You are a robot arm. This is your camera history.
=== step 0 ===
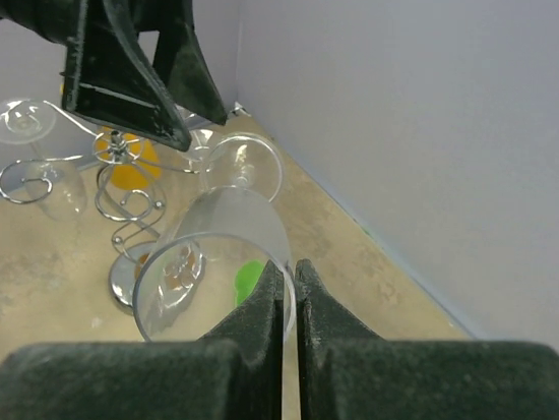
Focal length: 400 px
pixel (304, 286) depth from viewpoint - 113 millimeters
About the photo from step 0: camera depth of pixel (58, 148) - 852 millimeters
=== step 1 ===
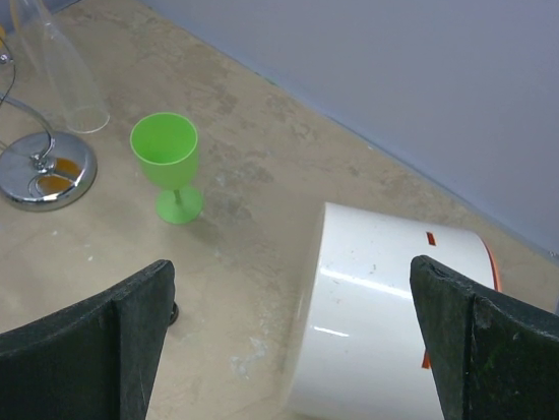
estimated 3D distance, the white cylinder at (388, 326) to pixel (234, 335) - 285 millimeters
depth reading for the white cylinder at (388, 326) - 335 millimeters
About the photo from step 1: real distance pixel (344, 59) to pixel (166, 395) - 594 millimeters
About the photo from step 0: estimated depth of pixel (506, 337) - 680 millimeters
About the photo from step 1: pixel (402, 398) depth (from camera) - 337 millimeters
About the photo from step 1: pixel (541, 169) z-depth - 611 millimeters
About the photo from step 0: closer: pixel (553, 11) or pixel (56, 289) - pixel (553, 11)
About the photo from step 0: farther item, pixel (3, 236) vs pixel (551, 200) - pixel (3, 236)
